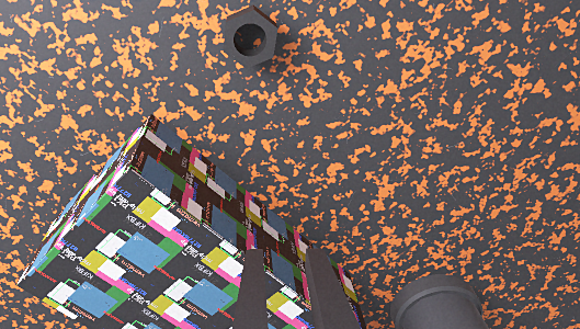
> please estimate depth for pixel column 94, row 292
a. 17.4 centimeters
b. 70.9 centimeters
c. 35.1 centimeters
c
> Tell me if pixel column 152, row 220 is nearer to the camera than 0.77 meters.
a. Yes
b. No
a
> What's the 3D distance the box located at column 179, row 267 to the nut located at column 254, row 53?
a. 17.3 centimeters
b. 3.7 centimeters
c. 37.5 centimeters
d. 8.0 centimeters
a
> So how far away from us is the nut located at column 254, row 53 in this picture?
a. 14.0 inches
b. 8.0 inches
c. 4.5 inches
a
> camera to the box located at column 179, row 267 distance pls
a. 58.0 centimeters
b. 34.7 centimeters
b
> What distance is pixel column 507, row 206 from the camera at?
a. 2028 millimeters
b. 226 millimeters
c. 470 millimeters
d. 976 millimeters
c
